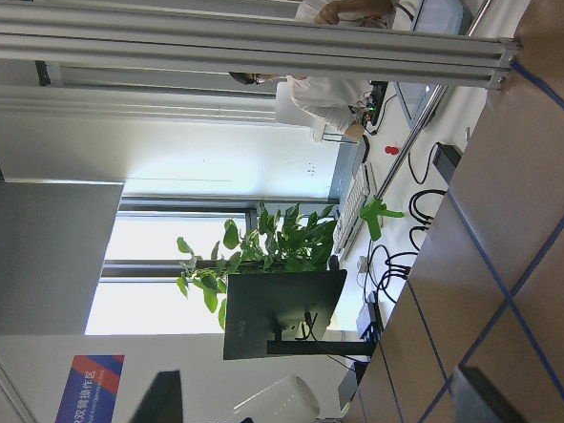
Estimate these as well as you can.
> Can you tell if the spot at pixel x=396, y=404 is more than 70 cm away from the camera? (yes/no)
yes
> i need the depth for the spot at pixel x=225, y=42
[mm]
551 mm
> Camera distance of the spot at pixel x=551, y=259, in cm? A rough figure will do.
54 cm
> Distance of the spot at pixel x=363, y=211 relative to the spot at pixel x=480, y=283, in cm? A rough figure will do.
47 cm
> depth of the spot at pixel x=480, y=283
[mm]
683 mm
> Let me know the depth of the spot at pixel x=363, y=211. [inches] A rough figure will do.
44 in
